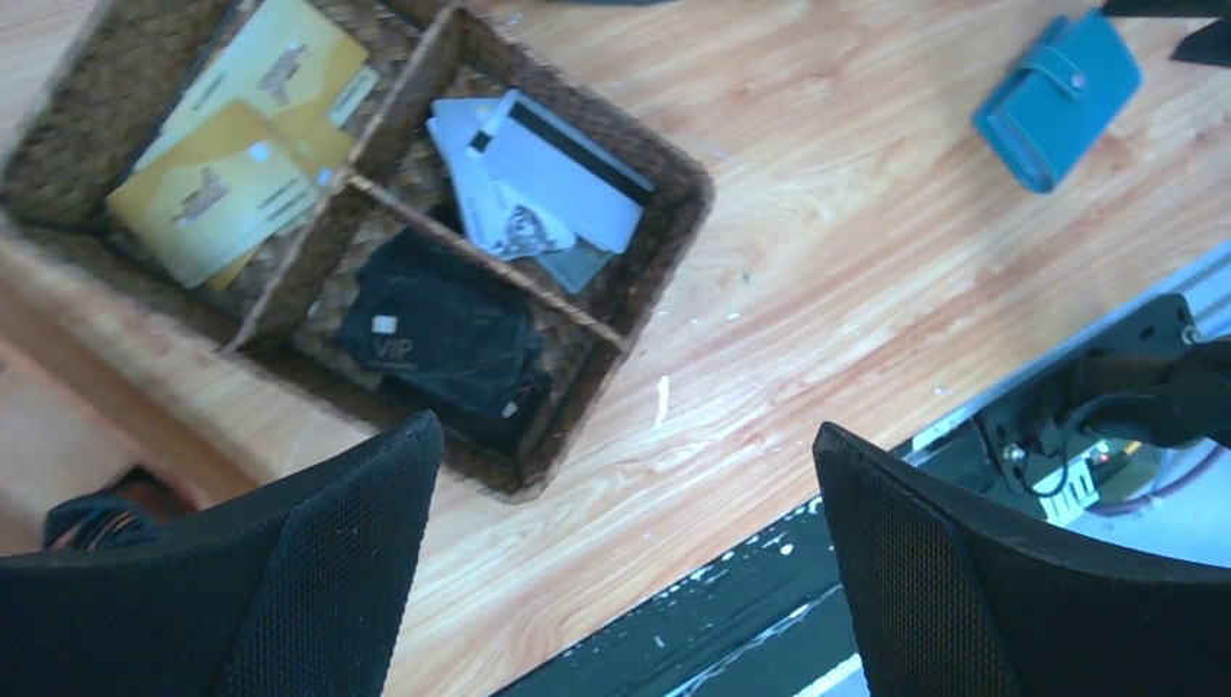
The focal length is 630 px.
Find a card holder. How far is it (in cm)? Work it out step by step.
Pixel: (1061, 95)
Opposite edges: (1017, 61), (1101, 131)
Span in the image = sqrt((1101 - 1017)**2 + (131 - 61)**2) = 109 px
Physical span ~ 7.5 cm
Distance from the camera = focal length * physical span / span in the image = 630 * 7.5 / 109 = 43.3 cm
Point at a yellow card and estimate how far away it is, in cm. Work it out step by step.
Pixel: (224, 189)
Opposite edges: (147, 246), (282, 145)
Span in the image = sqrt((282 - 147)**2 + (246 - 145)**2) = 169 px
Physical span ~ 8.6 cm
Distance from the camera = focal length * physical span / span in the image = 630 * 8.6 / 169 = 32.1 cm
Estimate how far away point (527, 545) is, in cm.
38.5
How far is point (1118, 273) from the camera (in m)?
0.47
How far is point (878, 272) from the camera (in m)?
0.42
